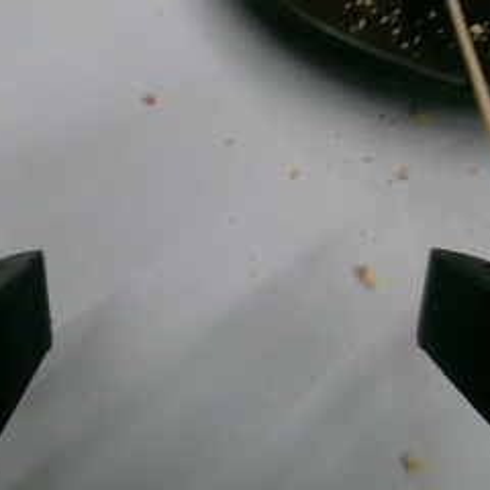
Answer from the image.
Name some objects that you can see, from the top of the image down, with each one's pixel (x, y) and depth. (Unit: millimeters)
1. brown crumb: [364, 272]; 129 mm
2. brown crumb: [411, 464]; 106 mm

